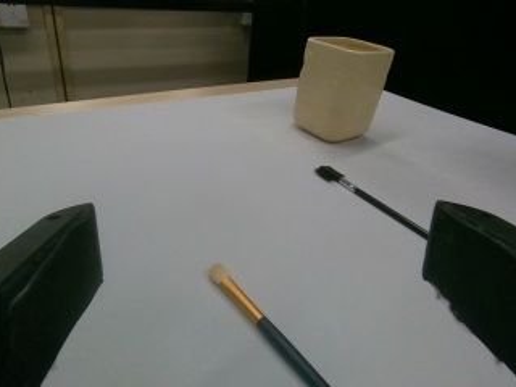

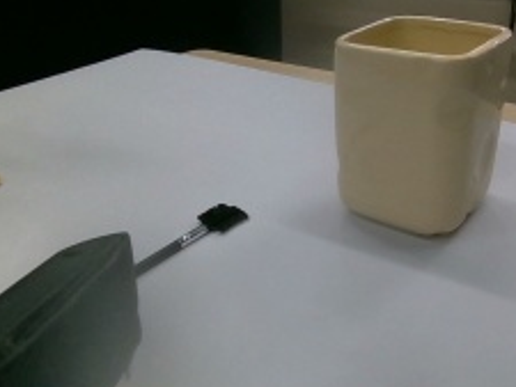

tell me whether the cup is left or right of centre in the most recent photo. right
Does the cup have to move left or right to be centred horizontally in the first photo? left
